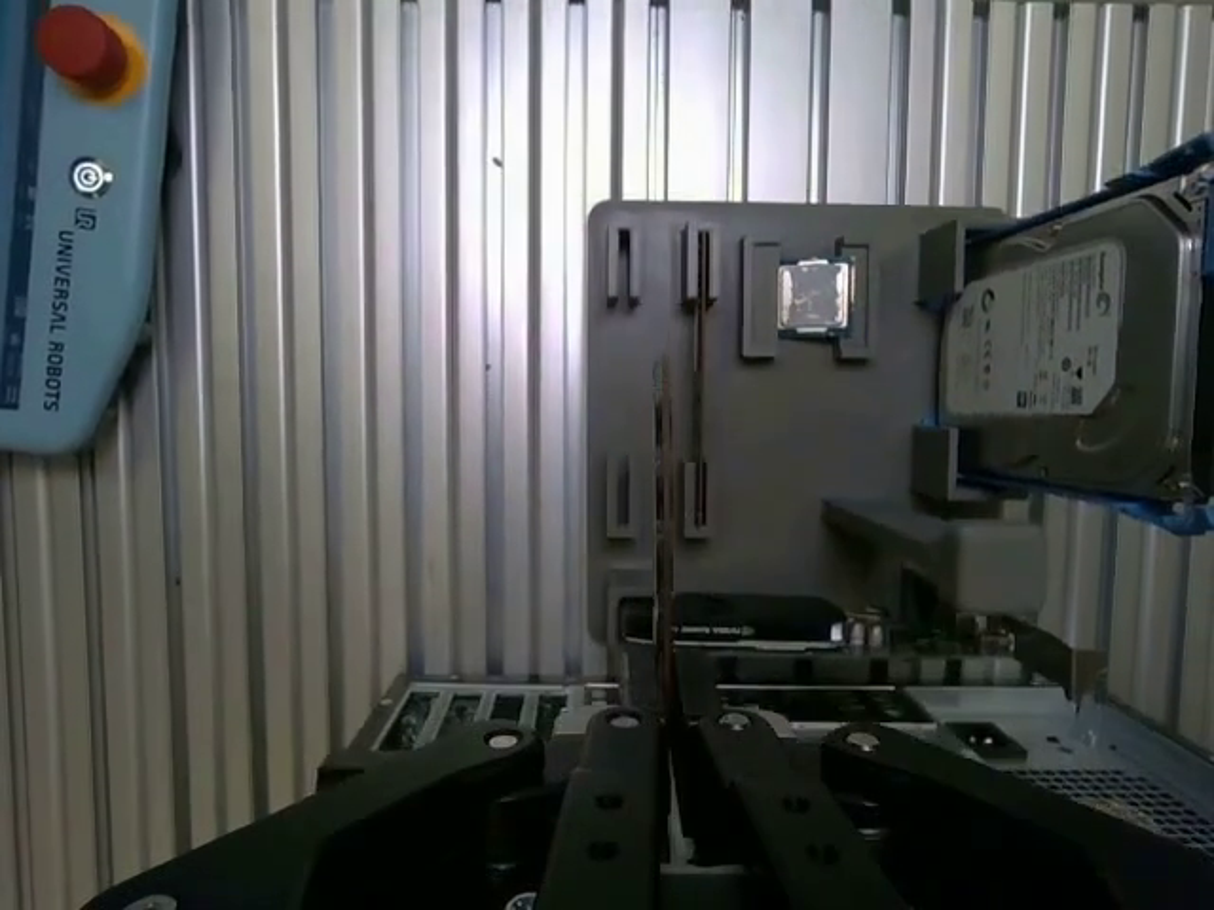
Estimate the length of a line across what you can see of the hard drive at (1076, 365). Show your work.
True size ≈ 10.2 cm
Endpoints: (1076, 205), (1076, 490)
Size in pixels = 490 − 205 = 285 px
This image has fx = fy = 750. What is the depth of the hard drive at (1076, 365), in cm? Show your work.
Depth = focal length × true size ÷ size in pixels = 750 × 10.2 ÷ 285 = 26.8 cm
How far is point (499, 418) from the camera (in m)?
0.37
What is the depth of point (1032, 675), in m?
0.39
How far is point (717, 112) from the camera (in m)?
0.36
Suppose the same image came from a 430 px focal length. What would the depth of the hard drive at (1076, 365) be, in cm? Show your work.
Depth = focal length × true size ÷ size in pixels = 430 × 10.2 ÷ 285 = 15.4 cm
